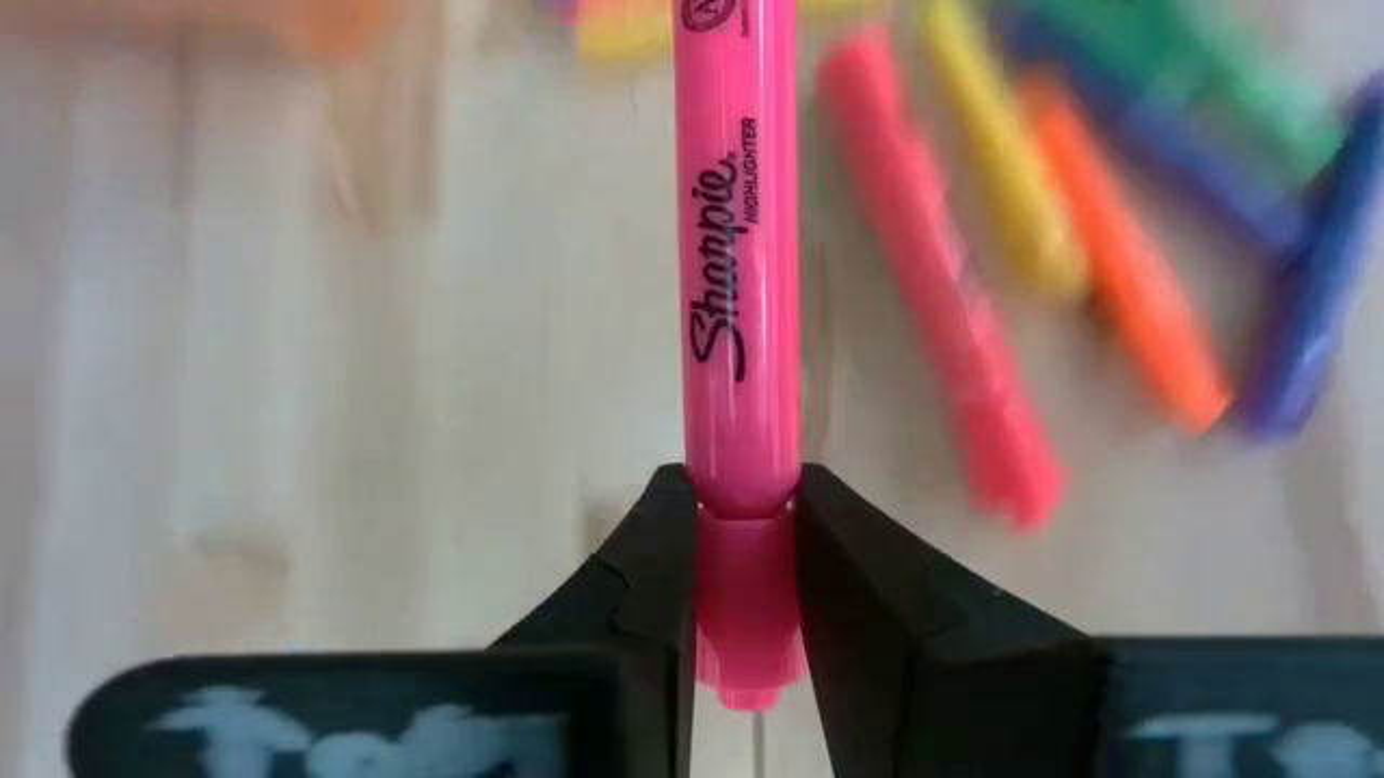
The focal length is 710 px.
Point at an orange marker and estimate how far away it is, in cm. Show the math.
Position in the image: (1136, 284)
Opposite edges: (1021, 91), (1215, 421)
Apparent size = sqrt((1215 - 1021)^2 + (421 - 91)^2) = 383 px
Real size: about 8.9 cm
Depth = focal length * real size / apparent size = 710 * 8.9 / 383 = 16.5 cm
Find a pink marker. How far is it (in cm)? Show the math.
Position in the image: (732, 33)
Opposite edges: (684, 355), (799, 353)
Apparent size = sqrt((799 - 684)^2 + (355 - 353)^2) = 115 px
Real size: about 1.5 cm
Depth = focal length * real size / apparent size = 710 * 1.5 / 115 = 9.3 cm
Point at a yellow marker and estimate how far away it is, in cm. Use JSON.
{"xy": [1026, 208], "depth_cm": 16.4}
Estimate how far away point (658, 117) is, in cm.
19.3
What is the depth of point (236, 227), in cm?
21.7
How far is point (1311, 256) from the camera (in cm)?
15.3
